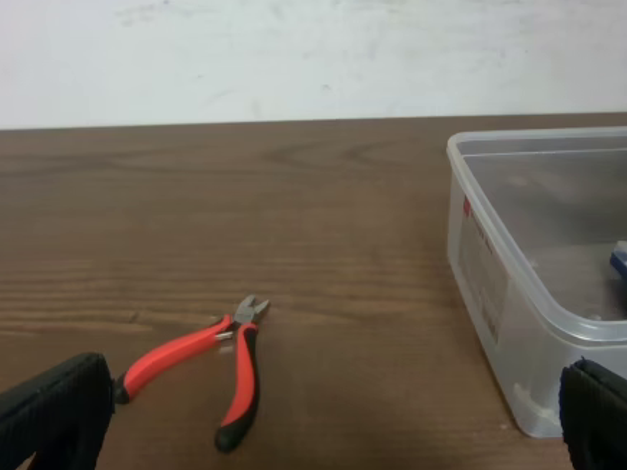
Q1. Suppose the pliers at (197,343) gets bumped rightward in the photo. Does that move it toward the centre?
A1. yes

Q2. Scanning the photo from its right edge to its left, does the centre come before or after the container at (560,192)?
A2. after

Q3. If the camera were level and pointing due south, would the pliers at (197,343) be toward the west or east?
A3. east

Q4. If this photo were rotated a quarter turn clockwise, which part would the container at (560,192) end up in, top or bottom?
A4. bottom

